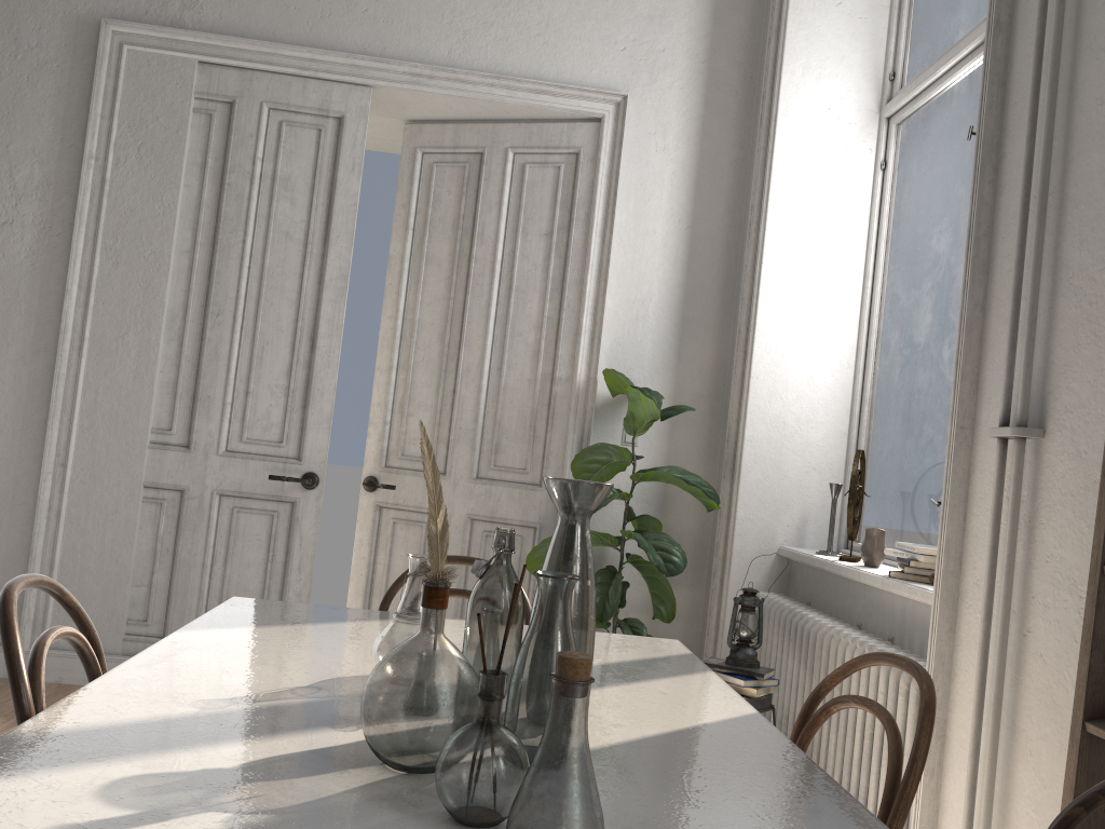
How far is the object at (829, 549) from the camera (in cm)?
394.6
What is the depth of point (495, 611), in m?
1.375
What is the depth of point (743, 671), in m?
3.120
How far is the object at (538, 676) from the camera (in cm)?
131.0
